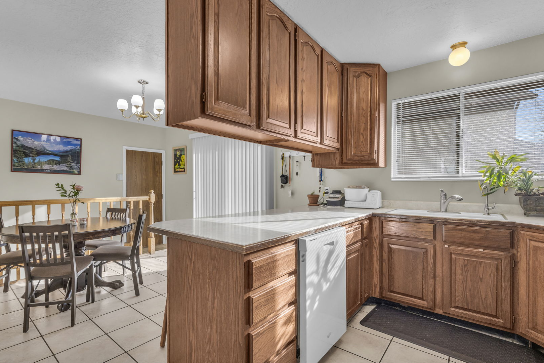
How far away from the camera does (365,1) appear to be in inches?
82.7

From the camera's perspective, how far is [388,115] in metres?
3.33

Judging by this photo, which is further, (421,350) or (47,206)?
(47,206)

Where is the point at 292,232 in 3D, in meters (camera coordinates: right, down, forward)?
(0.11, 0.29, 1.56)

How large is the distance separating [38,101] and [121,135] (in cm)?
149

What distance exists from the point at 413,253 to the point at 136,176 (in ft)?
17.0

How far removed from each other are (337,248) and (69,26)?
2.83 m

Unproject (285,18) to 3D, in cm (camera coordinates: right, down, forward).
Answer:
(8, -125, 219)

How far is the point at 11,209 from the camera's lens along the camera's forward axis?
3.97 m

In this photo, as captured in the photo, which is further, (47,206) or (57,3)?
(47,206)

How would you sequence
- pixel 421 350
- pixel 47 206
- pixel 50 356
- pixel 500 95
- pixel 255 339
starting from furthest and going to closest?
1. pixel 47 206
2. pixel 500 95
3. pixel 421 350
4. pixel 50 356
5. pixel 255 339

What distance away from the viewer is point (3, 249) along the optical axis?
4170 mm

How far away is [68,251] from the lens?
2557 mm

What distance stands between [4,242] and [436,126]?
459 centimetres

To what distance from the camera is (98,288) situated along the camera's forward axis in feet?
9.33

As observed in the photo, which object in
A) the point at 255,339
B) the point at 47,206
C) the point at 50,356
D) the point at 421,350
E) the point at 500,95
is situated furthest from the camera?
the point at 47,206

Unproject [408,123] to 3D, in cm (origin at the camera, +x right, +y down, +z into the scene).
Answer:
(148, -64, 324)

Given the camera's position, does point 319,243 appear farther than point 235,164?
No

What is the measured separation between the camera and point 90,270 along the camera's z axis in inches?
97.4

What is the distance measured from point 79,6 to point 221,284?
2.31 m

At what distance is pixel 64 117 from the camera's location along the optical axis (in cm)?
452

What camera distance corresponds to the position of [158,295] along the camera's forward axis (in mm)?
2746

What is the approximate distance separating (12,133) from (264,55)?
445cm
